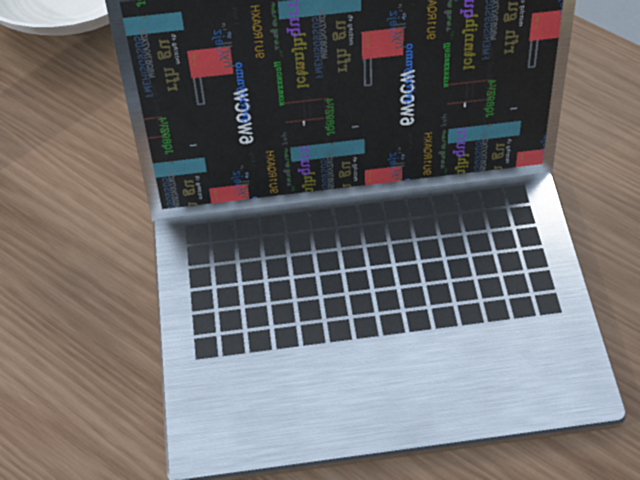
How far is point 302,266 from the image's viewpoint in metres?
0.72

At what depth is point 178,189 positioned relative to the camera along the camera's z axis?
0.73 metres

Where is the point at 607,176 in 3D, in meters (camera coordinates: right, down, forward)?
(0.228, -0.050, 0.777)

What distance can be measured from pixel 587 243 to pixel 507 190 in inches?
2.85

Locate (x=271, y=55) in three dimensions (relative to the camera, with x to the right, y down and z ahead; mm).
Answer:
(-33, -125, 664)

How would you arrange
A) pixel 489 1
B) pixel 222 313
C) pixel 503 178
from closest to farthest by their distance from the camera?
pixel 489 1 → pixel 222 313 → pixel 503 178

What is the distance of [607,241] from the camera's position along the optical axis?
0.75m

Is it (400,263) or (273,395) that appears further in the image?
(400,263)

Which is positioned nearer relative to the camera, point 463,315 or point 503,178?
point 463,315

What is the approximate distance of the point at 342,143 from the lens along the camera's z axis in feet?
2.37

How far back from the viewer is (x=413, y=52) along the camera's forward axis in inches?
26.66

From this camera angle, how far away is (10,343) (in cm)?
70.7

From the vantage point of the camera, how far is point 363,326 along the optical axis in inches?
27.43

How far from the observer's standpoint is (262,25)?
0.65 m

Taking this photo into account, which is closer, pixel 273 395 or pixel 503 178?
pixel 273 395

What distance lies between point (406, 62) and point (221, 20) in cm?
13.3

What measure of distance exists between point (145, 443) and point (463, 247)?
27.0cm

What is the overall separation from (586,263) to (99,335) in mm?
365

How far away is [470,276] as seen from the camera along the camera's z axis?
2.354 feet

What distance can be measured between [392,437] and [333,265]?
137mm

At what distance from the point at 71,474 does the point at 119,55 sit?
0.925ft

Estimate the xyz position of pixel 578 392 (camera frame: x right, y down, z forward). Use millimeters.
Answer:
(177, 104, 671)

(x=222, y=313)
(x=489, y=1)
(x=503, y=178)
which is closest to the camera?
(x=489, y=1)
